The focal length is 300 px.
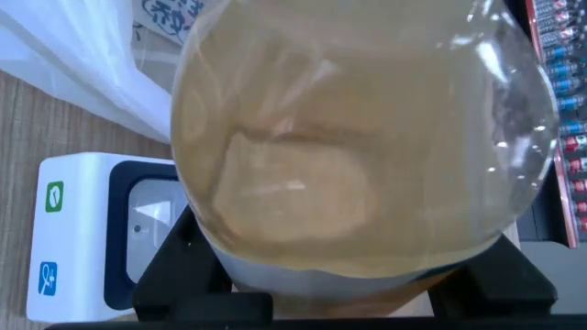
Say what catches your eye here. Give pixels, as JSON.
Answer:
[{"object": "bottle", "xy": [357, 137]}, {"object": "scanner", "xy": [87, 243]}]

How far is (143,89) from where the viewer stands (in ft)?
0.59
